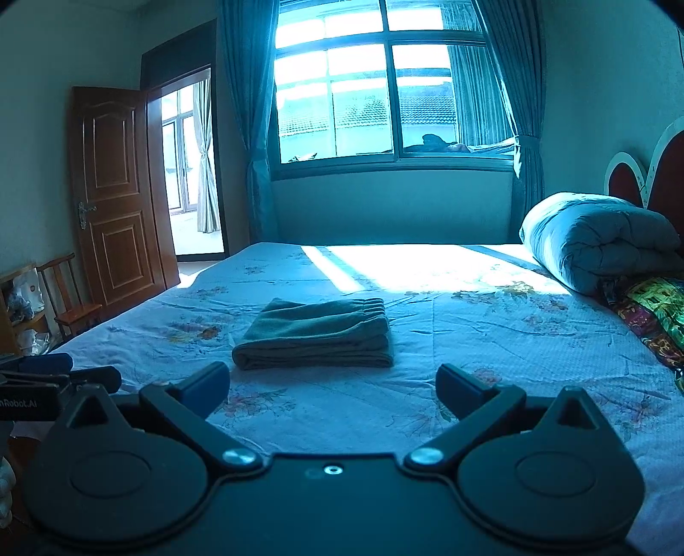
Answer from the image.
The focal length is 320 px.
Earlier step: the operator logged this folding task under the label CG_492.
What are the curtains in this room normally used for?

They are used to block light and give privacy at the window.

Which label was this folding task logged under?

The task was logged under the label CG_492.

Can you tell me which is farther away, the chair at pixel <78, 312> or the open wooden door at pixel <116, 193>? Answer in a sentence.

I'd go with the open wooden door.

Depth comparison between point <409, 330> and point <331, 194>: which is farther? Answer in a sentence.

Point <331, 194> lies farther out.

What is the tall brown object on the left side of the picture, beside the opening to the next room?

It is a wooden door standing open.

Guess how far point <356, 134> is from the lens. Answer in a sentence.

I'd estimate 2.02 m.

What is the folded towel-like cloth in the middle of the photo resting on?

on the bed

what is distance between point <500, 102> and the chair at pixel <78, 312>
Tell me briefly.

Looks like 3.28 m.

